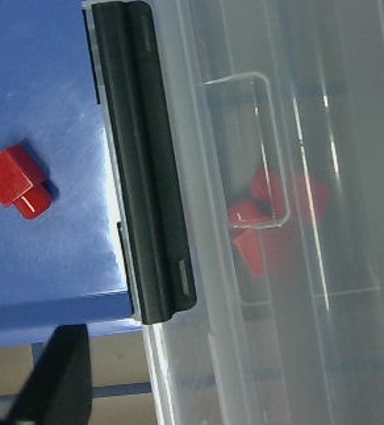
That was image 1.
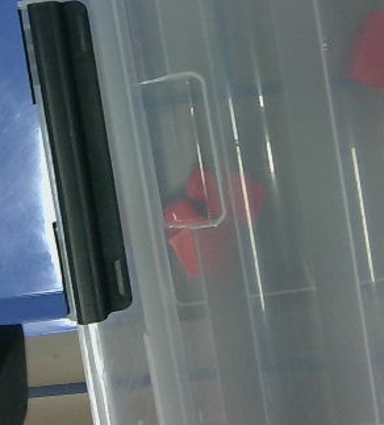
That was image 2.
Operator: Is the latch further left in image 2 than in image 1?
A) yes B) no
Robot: A)
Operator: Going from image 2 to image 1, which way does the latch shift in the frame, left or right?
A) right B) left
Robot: A)
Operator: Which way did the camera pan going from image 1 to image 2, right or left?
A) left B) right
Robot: B)
